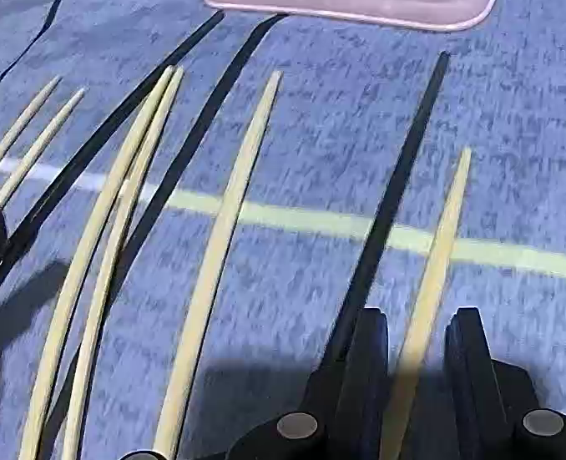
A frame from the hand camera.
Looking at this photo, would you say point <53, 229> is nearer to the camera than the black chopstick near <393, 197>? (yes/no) no
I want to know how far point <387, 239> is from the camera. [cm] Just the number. 14.2
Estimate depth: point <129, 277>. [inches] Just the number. 6.4
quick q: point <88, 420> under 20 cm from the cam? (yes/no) yes
